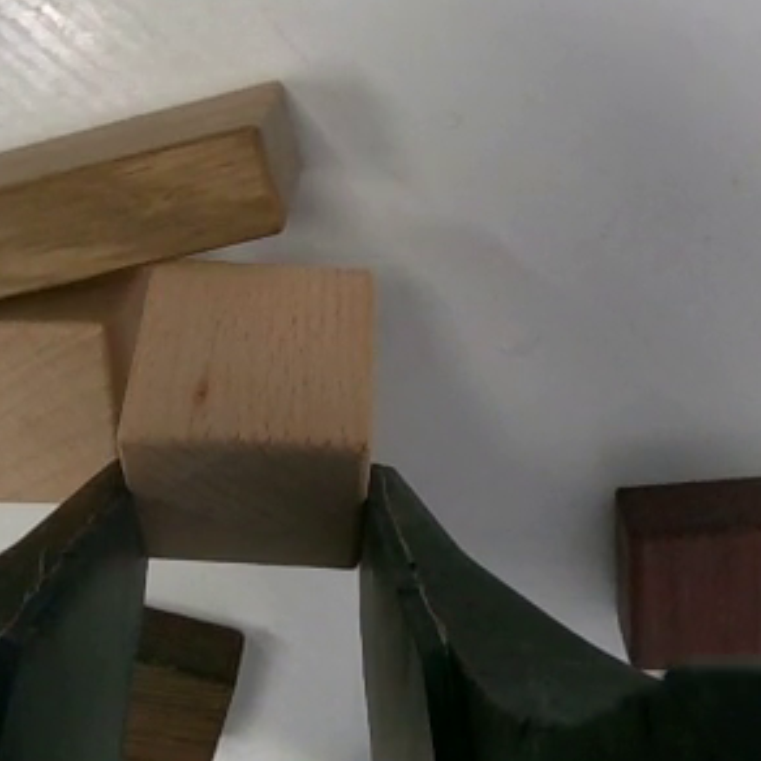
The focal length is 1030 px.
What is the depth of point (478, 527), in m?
0.183
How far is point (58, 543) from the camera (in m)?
0.108
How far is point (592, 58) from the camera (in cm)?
14.6
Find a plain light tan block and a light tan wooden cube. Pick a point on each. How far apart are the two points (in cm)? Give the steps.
Plain light tan block: pixel (248, 402), depth ≈ 12.6 cm
Light tan wooden cube: pixel (22, 376), depth ≈ 14.3 cm
Difference across the image ≈ 3.2 cm
Depth difference = 14.3 - 12.6 = 1.7 cm
Distance = sqrt(difference across the image^2 + depth difference^2) = sqrt(3.2^2 + 1.7^2) = 3.6 cm
